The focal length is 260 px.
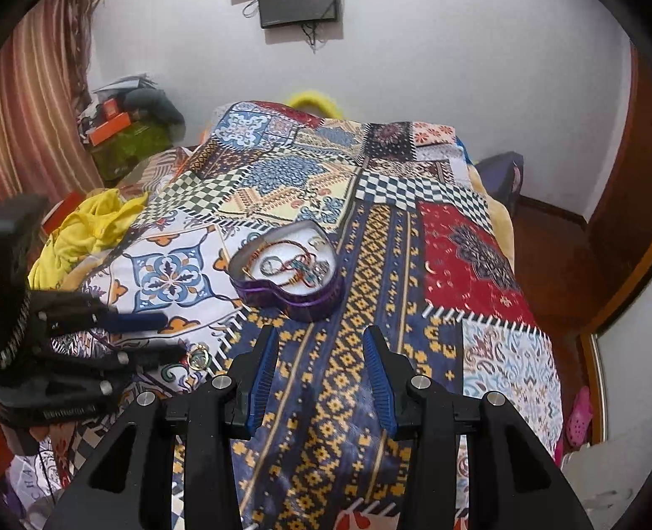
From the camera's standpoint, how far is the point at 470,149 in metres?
1.220

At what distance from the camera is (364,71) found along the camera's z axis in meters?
1.053

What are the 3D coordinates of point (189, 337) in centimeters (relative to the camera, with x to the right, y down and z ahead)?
(-12.4, 6.6, 20.6)

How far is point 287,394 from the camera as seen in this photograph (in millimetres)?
165

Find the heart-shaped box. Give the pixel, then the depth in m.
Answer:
(290,268), 0.229 m

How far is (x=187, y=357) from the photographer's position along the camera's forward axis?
0.630 feet

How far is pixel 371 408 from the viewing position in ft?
0.493

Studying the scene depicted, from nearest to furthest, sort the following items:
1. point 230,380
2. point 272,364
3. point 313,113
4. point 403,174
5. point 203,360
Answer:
point 230,380 < point 272,364 < point 203,360 < point 403,174 < point 313,113

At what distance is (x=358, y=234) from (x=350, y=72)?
1254mm

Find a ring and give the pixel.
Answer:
(199, 358)

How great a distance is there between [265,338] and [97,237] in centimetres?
67.3

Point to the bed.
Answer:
[472, 251]

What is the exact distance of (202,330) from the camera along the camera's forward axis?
212 millimetres

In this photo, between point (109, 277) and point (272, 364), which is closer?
point (272, 364)

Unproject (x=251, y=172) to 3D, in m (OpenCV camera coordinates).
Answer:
(-0.119, -0.148, 0.384)

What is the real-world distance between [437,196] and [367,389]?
1.032ft

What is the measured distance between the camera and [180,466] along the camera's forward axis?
0.379ft

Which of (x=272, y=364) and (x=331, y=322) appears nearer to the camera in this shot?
(x=272, y=364)

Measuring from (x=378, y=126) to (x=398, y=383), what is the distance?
31.27 inches

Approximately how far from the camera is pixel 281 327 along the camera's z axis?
20.8cm
